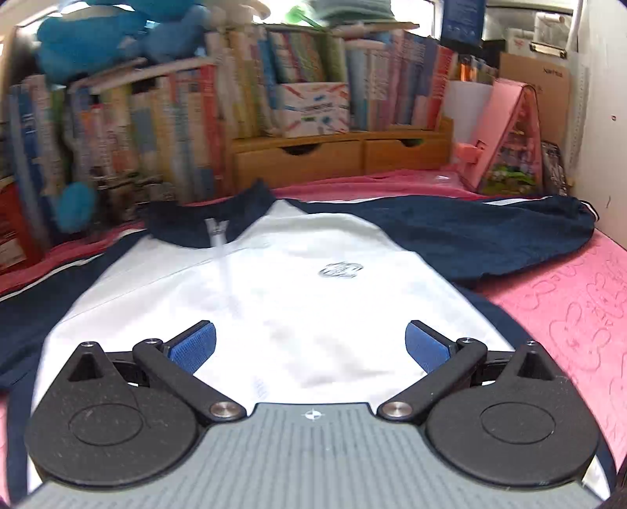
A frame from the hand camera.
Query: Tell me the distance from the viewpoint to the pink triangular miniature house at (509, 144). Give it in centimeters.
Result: 44.1 cm
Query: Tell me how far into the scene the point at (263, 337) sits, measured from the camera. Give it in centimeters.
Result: 21.7 cm
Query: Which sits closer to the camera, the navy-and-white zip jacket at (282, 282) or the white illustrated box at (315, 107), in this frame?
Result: the navy-and-white zip jacket
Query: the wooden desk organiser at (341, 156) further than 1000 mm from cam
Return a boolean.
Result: false
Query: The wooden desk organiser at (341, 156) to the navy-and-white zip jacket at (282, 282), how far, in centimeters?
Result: 32.8 cm
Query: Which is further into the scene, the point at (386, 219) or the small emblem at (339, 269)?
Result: the point at (386, 219)
